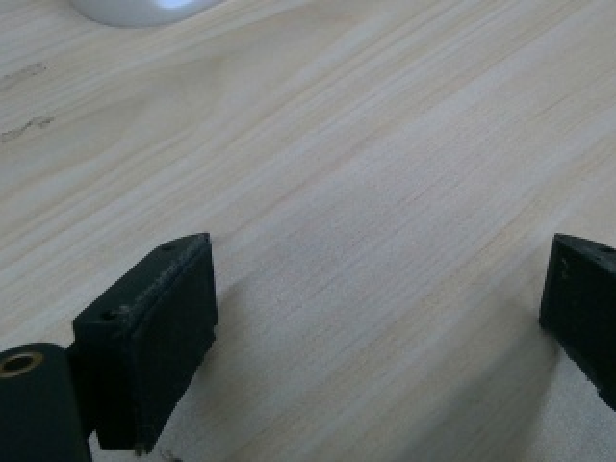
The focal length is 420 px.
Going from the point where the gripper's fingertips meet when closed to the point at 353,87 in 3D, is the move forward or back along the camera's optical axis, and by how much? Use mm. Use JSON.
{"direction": "forward", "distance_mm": 28}

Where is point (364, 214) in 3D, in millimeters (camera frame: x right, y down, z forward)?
(16, -5, 118)

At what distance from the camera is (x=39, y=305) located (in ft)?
0.37

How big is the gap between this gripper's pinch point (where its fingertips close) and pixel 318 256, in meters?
0.02

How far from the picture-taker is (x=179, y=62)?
0.496 ft

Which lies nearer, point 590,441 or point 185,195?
point 590,441

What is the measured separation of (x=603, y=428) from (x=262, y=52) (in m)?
0.15

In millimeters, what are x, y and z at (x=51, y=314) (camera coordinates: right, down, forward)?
(-65, 21, 112)

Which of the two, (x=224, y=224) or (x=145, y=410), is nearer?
(x=145, y=410)

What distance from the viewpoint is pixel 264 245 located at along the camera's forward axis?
116mm

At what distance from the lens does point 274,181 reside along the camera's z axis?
0.12 meters

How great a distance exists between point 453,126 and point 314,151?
1.78 inches

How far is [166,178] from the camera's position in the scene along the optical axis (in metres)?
0.13

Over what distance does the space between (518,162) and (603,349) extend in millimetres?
68

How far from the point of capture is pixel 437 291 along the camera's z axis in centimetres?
10.6

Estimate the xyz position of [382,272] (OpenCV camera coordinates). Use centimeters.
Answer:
(2.0, 1.1, 11.0)

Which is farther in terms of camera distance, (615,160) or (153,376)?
(615,160)

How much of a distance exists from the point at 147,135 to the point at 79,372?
90 millimetres

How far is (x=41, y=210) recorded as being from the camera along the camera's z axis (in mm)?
127

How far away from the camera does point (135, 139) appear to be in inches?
5.37

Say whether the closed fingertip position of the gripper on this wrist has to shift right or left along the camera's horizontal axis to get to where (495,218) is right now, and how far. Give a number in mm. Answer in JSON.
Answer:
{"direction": "right", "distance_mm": 34}

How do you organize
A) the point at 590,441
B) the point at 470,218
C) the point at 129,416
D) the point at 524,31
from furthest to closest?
the point at 524,31, the point at 470,218, the point at 590,441, the point at 129,416

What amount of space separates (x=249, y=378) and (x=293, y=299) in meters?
0.02

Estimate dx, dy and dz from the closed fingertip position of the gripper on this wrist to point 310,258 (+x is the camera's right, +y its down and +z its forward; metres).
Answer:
(-0.018, 0.000, 0.001)

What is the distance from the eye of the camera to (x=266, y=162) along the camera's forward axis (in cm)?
12.9

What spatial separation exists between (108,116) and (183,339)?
9.5 centimetres

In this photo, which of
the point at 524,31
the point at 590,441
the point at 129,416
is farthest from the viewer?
the point at 524,31
